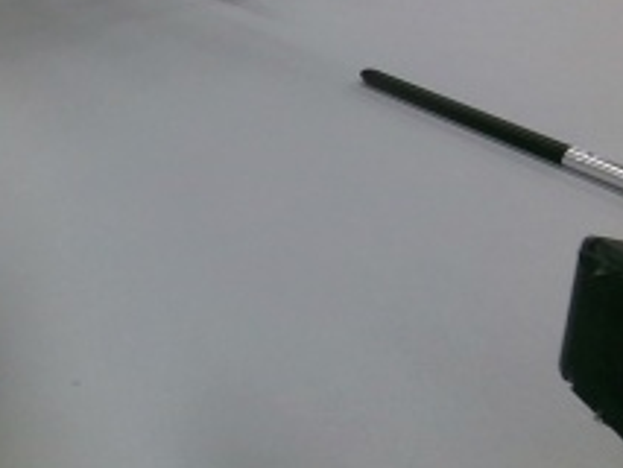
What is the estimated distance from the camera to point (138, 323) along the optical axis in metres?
0.189

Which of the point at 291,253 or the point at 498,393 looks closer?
the point at 498,393

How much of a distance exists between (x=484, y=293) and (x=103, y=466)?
4.67 inches

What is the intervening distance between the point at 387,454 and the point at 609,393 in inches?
3.01

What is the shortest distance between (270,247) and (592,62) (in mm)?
192

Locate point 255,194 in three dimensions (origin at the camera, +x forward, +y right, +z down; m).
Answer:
(0.239, -0.021, -0.015)

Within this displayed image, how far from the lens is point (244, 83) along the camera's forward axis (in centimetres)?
30.9

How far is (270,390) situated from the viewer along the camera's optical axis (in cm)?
17.0

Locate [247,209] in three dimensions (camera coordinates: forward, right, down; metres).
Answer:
(0.232, -0.024, -0.009)

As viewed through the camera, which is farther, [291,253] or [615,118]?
[615,118]

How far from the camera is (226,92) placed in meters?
0.302

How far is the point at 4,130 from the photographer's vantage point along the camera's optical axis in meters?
0.279

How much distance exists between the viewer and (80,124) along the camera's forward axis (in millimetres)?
283

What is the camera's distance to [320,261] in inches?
8.24

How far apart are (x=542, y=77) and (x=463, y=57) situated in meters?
0.039

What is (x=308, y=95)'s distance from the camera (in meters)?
0.298

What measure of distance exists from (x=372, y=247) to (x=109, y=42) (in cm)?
22.8

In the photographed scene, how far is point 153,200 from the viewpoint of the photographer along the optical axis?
9.32 inches

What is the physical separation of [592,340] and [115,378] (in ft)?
0.410

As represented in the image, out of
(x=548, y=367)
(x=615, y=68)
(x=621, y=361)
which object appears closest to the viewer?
(x=621, y=361)

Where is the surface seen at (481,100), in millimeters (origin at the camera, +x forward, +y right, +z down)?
(291, 73, -58)

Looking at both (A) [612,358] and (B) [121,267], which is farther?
(B) [121,267]

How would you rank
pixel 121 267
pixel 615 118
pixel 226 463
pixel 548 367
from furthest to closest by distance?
1. pixel 615 118
2. pixel 121 267
3. pixel 548 367
4. pixel 226 463
